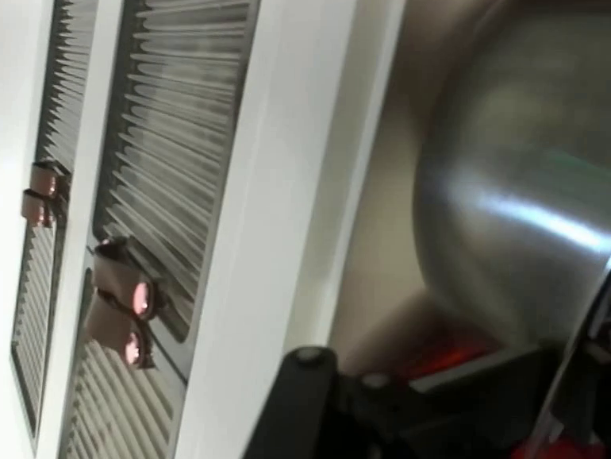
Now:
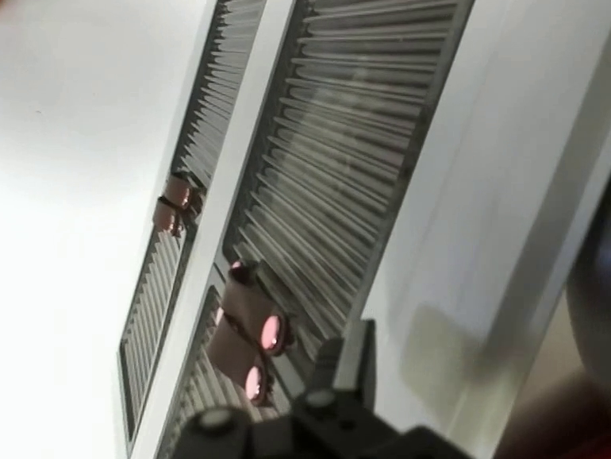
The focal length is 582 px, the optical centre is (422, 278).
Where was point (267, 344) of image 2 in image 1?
[139, 309]
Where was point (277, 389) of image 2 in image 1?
[155, 350]
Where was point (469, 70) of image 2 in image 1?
[269, 30]
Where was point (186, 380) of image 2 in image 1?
[77, 365]
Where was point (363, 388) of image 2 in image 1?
on the gripper
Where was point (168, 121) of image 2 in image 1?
[24, 111]
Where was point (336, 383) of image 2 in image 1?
on the gripper
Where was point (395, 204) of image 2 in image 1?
[226, 160]
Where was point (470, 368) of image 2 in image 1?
[293, 289]
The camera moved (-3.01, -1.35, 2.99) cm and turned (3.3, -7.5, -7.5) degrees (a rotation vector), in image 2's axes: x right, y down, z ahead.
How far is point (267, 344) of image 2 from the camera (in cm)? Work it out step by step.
Match in image 1: (139, 309)
Lens distortion: small
Without the rotation = (139, 309) rotated by (-3.3, 7.5, 7.5) degrees = (224, 310)
Disparity in x = 224 - 267 = -43 px
Pixels from centre = 224 - 422 = -198 px
Depth = (focal length * move right - pixels from centre * move ahead) / disparity = (582 * (-3.01) - (-198) * 2.99) / (-43) = (-1751.82 - (-592.02)) / (-43) = -1159.8 / (-43) = 27.0 cm
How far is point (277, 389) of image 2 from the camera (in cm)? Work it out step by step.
Match in image 1: (155, 350)
Lens distortion: small
Without the rotation = (155, 350) rotated by (-3.3, 7.5, 7.5) degrees = (232, 351)
Disparity in x = 232 - 277 = -45 px
Pixels from centre = 232 - 422 = -190 px
Depth = (focal length * move right - pixels from centre * move ahead) / disparity = (582 * (-3.01) - (-190) * 2.99) / (-45) = (-1751.82 - (-568.1)) / (-45) = -1183.72 / (-45) = 26.3 cm
